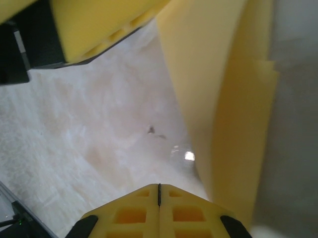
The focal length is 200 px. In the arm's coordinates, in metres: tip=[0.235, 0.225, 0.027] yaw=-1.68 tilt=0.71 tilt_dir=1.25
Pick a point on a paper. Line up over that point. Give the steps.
Paper: pixel (224, 99)
Where the gripper would land: (181, 177)
Error right in the image ≈ 0.019 m
Error up in the image ≈ 0.046 m
Image right, in the arm's axes = (cos(yaw), sin(yaw)) = (cos(-1.68), sin(-1.68)) = (-0.109, -0.994)
Image up, in the arm's axes = (-sin(yaw), cos(yaw)) = (0.994, -0.109)
Move = error right · image right + error up · image up = 0.019 · (-0.109, -0.994) + 0.046 · (0.994, -0.109) = (0.044, -0.024) m
Goal = tip + move = (0.235, 0.225) + (0.044, -0.024) = (0.279, 0.201) m
Distance to move = √(0.044² + (-0.024)²) = 0.050 m
Lined up to begin with (within 0.02 m)? 0.050 ≥ 0.02, so no
